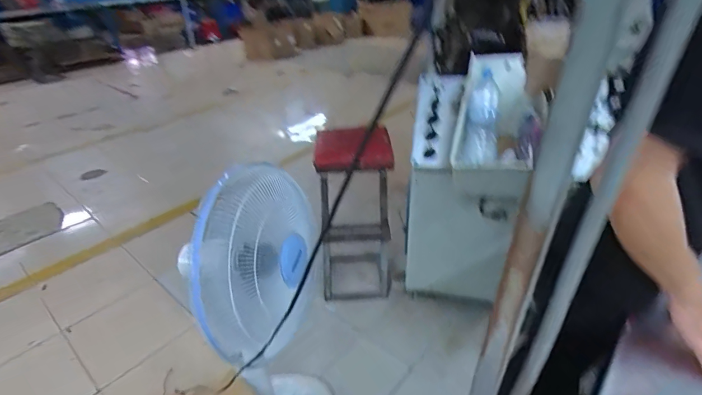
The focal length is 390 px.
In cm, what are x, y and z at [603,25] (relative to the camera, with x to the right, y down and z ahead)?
(17.3, -11.8, 26.6)

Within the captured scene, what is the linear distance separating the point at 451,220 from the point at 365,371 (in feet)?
2.21

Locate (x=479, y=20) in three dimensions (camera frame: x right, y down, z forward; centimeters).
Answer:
(44.3, -60.9, 134.1)

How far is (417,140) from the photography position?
1.34m

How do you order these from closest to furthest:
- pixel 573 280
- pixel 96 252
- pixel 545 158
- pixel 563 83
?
1. pixel 563 83
2. pixel 545 158
3. pixel 573 280
4. pixel 96 252

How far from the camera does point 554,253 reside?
37.5cm

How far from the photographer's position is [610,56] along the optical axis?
0.28 meters

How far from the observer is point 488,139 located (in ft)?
3.83

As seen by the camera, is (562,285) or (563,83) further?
(562,285)

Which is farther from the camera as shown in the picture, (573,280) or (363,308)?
(363,308)

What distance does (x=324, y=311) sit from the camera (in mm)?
1775

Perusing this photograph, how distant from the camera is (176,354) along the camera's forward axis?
1.51m

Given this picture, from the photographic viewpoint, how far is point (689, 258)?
0.54m

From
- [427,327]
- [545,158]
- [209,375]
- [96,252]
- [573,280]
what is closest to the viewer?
[545,158]

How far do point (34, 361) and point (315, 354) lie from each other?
46.48 inches

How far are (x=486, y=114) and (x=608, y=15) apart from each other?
3.092 ft

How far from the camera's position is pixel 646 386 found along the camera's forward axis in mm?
574

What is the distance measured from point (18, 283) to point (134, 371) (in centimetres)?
81.4

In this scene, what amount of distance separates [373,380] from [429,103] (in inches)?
40.89

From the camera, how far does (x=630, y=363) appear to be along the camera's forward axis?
608 mm

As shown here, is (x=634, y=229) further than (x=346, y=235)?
No

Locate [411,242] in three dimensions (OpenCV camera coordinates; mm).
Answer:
(252, 187, 1611)

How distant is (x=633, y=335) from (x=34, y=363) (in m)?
2.10
